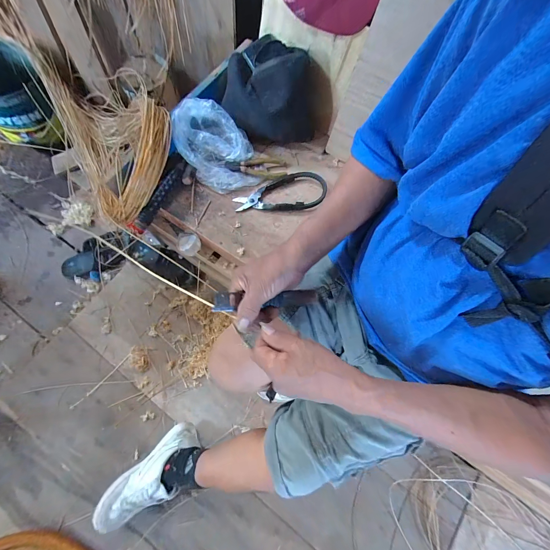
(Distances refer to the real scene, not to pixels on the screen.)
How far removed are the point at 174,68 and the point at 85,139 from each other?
486 mm

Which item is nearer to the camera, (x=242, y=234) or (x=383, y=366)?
(x=383, y=366)

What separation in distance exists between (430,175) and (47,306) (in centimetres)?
108.5

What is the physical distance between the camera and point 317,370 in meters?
0.269

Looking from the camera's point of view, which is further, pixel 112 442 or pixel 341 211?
pixel 112 442

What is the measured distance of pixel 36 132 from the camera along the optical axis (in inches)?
40.94

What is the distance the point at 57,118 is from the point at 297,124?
1003mm

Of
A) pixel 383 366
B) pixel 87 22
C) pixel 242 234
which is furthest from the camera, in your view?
pixel 87 22

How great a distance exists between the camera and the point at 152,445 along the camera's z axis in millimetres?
690

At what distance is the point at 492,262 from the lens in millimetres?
215

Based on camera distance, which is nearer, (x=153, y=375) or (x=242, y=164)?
(x=242, y=164)

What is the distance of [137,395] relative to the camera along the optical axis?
0.742 meters

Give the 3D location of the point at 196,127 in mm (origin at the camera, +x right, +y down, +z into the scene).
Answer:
(-186, -350, 612)

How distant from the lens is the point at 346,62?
557 mm

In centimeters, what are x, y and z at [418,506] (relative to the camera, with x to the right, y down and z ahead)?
(37.4, 60.6, 67.4)

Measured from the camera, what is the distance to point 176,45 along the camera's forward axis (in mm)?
787

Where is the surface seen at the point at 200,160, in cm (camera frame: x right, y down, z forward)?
(-17.1, -26.5, 59.6)

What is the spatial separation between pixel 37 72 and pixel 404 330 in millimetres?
1492

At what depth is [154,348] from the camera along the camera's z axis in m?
0.784

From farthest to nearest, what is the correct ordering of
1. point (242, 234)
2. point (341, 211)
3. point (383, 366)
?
point (242, 234) → point (383, 366) → point (341, 211)

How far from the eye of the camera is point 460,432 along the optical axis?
0.846 feet

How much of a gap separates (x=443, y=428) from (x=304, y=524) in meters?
0.636

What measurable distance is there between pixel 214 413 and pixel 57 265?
74.2cm
